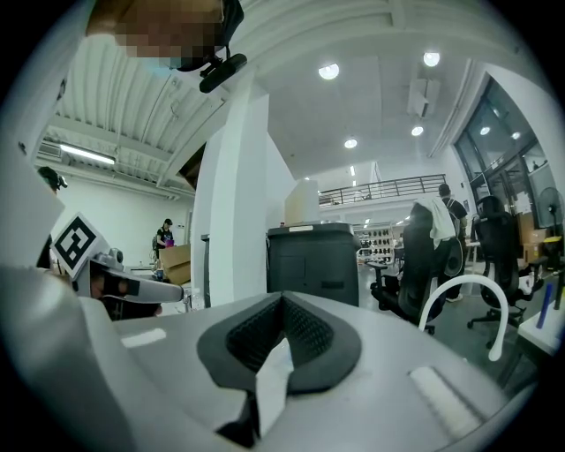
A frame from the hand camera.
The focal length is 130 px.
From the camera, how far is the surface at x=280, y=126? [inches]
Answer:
171.5 in from the camera.
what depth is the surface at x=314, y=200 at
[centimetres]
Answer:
The camera is 185.0 cm from the surface at x=314, y=200.
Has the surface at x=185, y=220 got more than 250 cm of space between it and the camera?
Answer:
Yep.
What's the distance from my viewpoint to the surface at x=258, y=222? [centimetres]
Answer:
Roughly 72.6 cm.
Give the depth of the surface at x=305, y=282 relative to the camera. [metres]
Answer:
About 0.687 m.
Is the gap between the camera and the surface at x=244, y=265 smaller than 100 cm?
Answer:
Yep.
